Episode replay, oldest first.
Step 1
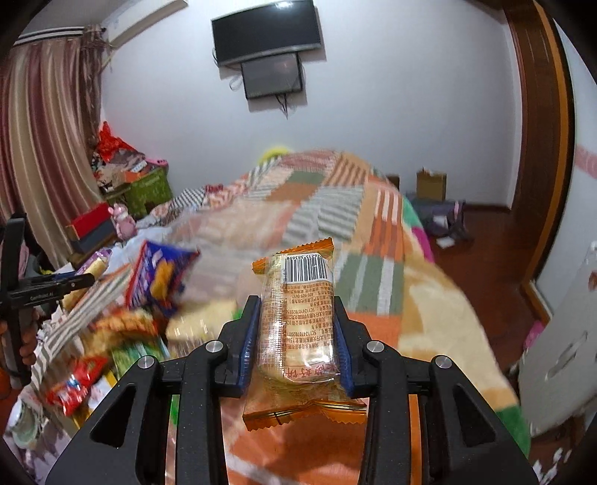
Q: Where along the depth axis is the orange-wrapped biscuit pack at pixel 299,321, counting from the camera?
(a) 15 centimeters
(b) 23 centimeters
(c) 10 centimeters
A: (c)
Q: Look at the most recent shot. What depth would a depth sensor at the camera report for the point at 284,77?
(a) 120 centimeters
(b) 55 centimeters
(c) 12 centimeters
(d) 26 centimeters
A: (a)
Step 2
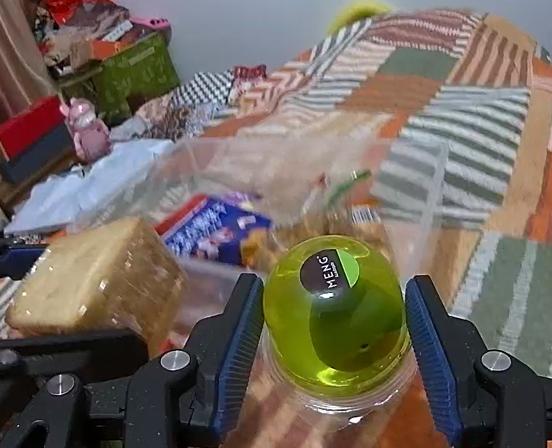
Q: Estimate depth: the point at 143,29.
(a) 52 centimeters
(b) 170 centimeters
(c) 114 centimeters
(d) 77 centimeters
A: (b)
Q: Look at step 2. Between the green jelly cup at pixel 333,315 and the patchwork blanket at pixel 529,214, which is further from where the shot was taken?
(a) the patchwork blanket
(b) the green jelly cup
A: (a)
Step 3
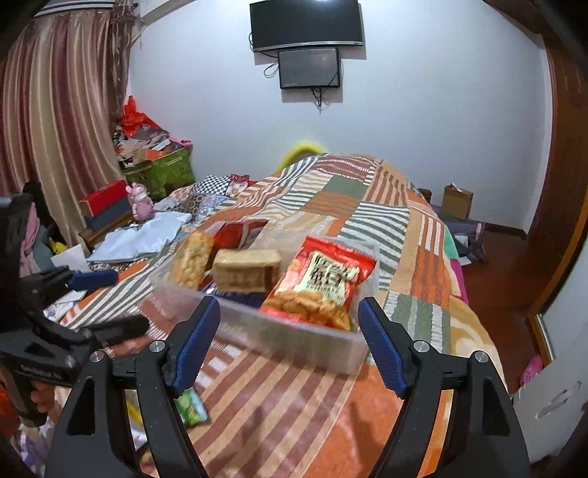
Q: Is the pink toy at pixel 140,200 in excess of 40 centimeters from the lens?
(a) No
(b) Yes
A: (b)
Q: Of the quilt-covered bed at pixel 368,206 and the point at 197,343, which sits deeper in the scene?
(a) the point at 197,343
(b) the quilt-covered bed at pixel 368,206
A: (b)
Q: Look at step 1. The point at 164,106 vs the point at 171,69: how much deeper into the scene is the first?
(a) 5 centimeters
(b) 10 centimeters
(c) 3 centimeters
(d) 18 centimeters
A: (d)
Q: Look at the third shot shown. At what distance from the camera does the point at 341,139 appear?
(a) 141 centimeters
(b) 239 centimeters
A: (a)
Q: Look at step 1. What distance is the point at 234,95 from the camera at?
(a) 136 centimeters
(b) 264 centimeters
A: (a)
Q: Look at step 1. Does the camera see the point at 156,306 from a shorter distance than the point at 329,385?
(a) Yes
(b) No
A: (b)
